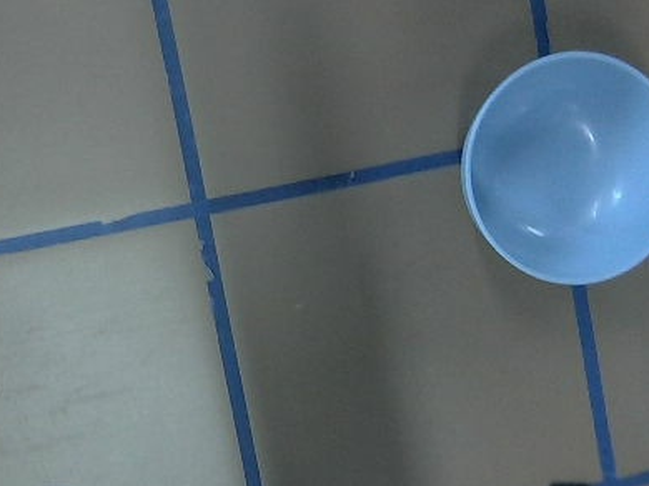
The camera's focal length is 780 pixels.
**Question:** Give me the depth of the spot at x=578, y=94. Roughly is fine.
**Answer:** 50 centimetres

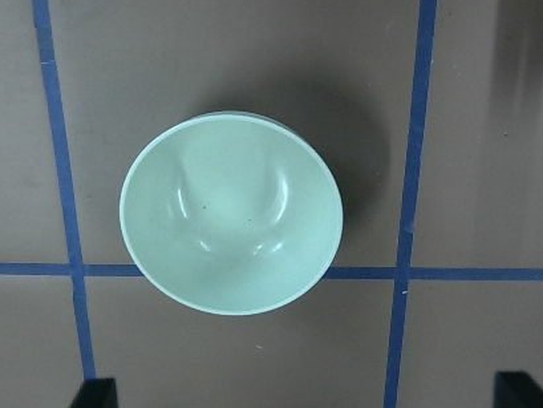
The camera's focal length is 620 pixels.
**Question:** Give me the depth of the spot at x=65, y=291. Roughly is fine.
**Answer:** 46 centimetres

